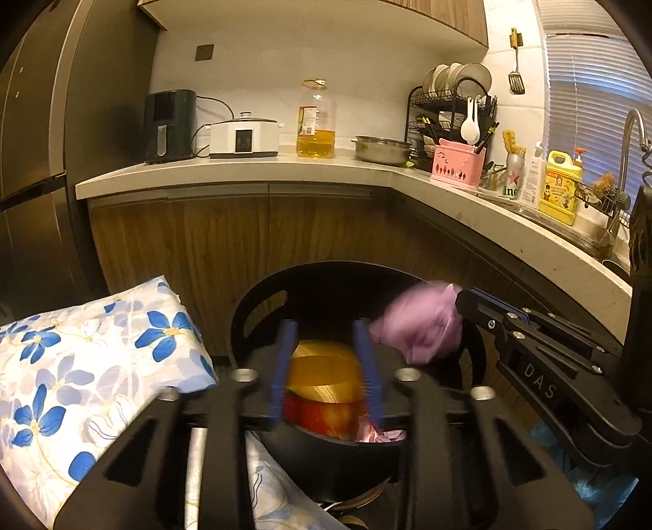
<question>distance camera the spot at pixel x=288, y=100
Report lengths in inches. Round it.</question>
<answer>Roughly 39 inches.</answer>
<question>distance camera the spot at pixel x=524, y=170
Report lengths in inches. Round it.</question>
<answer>Roughly 26 inches.</answer>
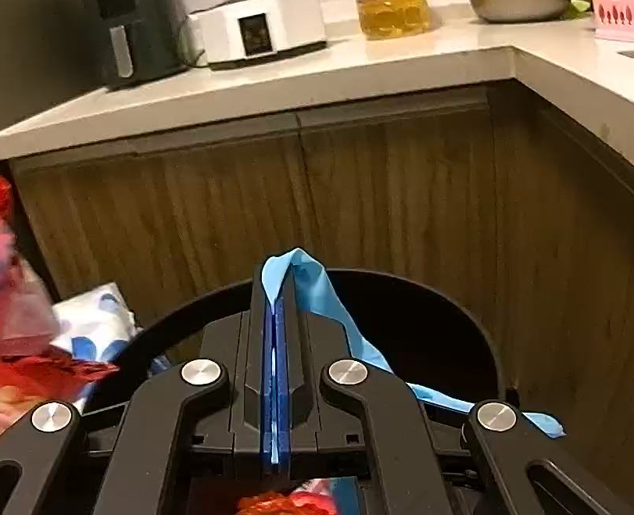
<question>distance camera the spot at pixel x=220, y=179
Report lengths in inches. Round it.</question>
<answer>Roughly 30 inches.</answer>
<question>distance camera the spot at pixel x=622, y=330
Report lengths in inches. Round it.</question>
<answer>Roughly 16 inches.</answer>
